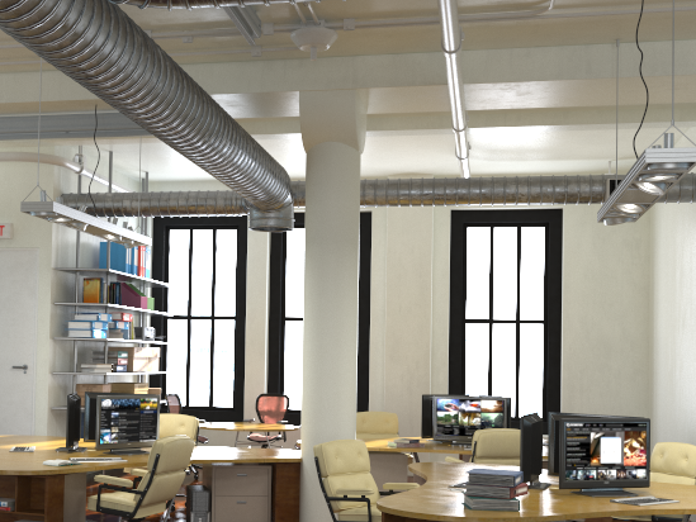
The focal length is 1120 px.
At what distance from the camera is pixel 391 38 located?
32.6ft

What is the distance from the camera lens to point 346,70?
10444 millimetres

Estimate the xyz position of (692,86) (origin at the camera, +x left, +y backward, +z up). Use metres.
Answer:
(-2.97, -10.52, 1.51)

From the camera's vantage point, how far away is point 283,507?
34.7ft

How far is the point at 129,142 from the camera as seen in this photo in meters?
13.7

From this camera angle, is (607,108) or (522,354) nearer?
(607,108)

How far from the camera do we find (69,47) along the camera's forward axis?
19.9 ft

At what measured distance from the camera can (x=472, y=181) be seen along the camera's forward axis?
13064 millimetres

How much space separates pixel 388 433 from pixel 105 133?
567 cm

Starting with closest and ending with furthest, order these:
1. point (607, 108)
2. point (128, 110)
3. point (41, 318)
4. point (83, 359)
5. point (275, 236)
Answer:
point (128, 110) < point (607, 108) < point (41, 318) < point (83, 359) < point (275, 236)

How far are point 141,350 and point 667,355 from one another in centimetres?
698

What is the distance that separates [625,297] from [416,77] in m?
7.53

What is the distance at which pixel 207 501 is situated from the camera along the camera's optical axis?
1039 centimetres

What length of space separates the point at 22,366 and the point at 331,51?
20.5ft

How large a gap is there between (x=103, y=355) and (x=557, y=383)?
6.64 m

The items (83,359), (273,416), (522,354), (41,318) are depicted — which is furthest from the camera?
(522,354)

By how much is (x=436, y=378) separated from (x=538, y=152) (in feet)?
12.2

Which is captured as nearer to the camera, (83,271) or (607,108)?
(607,108)

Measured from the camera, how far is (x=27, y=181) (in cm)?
1411

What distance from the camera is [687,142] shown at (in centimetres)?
1388

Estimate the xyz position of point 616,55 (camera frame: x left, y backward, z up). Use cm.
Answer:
(-225, -1019, 175)

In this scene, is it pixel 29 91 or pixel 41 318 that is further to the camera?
pixel 41 318

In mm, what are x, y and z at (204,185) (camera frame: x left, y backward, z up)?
(2257, -17645, 1190)
